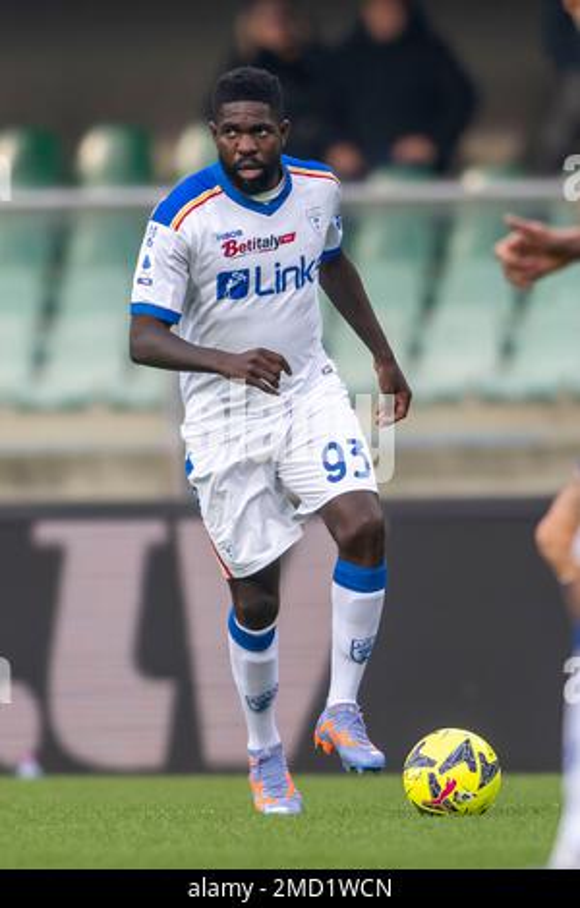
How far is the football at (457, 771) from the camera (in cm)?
808.6
